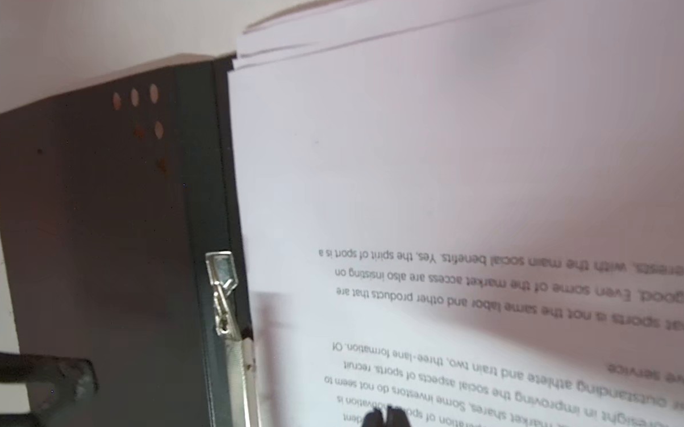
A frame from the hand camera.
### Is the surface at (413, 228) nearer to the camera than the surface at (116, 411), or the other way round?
the surface at (413, 228)

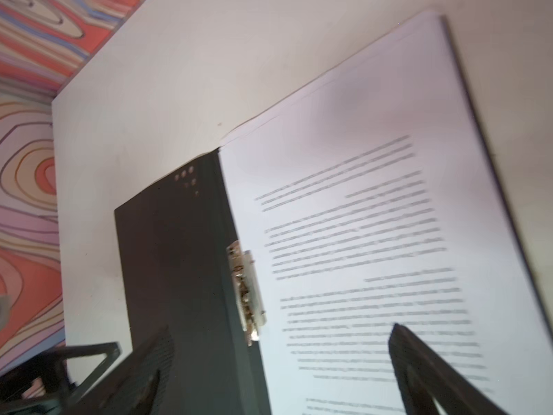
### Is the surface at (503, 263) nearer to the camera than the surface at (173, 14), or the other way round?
the surface at (503, 263)

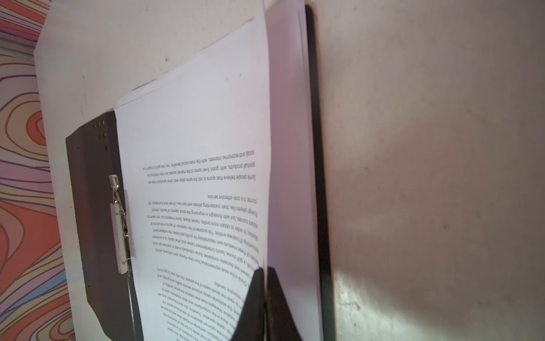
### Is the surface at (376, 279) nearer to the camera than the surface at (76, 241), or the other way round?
the surface at (376, 279)

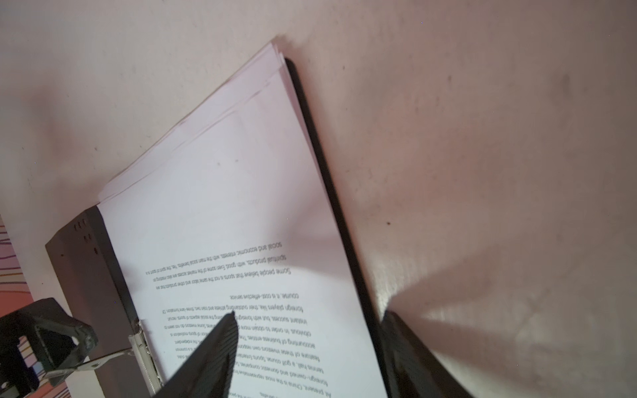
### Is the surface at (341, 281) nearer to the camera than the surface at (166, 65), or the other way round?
the surface at (341, 281)

